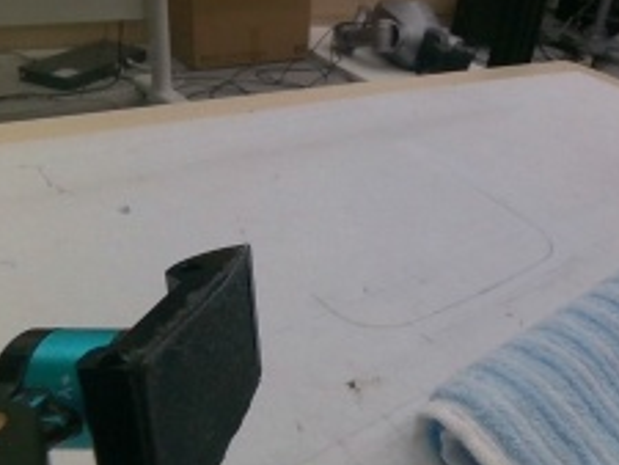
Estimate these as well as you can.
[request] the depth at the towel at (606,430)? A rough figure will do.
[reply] About 0.20 m.
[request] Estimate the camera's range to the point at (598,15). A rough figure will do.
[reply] About 3.13 m.
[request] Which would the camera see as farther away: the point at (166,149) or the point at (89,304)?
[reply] The point at (166,149).
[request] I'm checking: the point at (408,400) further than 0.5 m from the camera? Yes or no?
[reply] No.
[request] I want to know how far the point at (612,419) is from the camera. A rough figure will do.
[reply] About 0.21 m.
